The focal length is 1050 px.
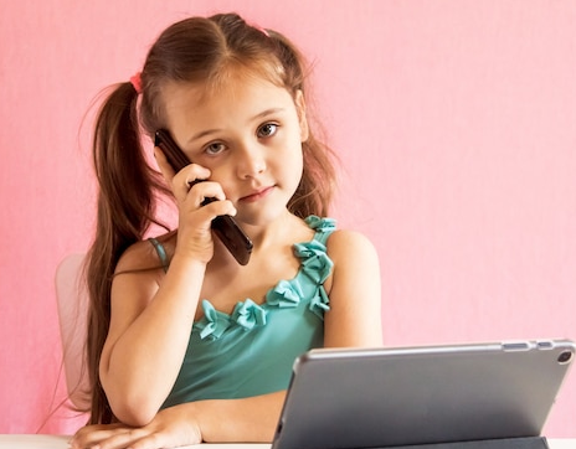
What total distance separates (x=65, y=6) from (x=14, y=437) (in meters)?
1.05

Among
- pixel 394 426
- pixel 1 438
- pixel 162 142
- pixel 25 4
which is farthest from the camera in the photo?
pixel 25 4

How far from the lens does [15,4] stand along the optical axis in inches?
75.1

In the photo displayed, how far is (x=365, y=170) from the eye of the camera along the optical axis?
1957 millimetres

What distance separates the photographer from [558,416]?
2.02 meters

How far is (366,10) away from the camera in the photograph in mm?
1959

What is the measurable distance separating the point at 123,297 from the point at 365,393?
65 centimetres

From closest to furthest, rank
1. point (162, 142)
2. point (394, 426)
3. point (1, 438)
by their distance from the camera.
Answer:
point (394, 426)
point (1, 438)
point (162, 142)

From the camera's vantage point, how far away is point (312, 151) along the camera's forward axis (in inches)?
62.3

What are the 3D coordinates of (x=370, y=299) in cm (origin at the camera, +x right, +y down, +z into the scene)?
(11, 10, 138)

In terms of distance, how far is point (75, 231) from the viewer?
76.2 inches

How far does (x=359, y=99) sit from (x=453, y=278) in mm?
376

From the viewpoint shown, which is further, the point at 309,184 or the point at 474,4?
the point at 474,4

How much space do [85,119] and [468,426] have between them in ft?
3.99

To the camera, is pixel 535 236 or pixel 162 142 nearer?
pixel 162 142

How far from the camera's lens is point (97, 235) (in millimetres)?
1472

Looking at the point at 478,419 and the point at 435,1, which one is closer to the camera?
the point at 478,419

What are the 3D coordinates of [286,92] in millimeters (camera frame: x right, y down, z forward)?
(-2, -170, 1354)

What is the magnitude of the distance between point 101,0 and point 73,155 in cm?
29

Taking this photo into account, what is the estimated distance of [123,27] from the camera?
1.92 m

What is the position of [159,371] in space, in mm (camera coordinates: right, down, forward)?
(-149, 170, 1218)

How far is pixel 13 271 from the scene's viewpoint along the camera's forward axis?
1.92 m

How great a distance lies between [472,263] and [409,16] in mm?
475
